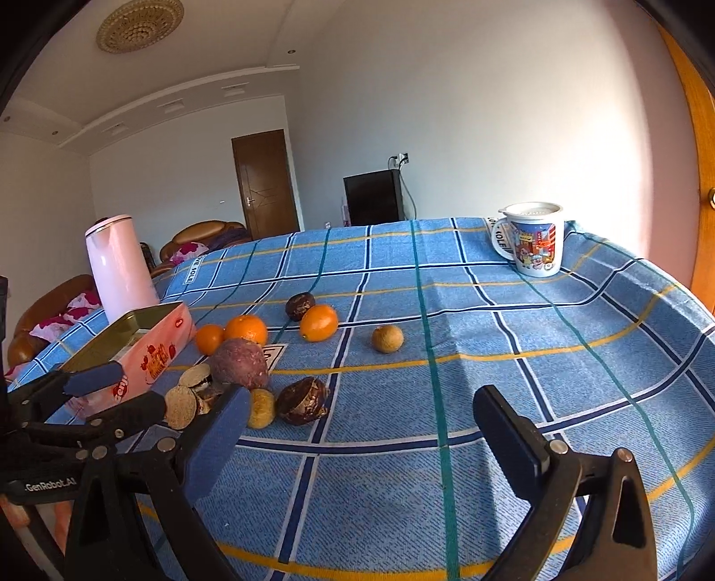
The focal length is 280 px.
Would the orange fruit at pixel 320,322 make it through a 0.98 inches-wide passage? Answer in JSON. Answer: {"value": false}
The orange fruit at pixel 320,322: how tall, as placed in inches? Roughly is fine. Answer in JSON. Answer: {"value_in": 1}
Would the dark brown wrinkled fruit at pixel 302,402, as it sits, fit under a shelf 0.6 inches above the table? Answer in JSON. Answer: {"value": false}
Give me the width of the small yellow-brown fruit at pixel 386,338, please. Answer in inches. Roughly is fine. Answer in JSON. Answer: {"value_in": 1}
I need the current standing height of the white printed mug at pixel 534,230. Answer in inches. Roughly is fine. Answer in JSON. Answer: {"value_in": 4}
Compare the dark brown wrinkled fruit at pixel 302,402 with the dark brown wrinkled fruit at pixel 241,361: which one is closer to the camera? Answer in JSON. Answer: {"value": "dark brown wrinkled fruit at pixel 302,402"}
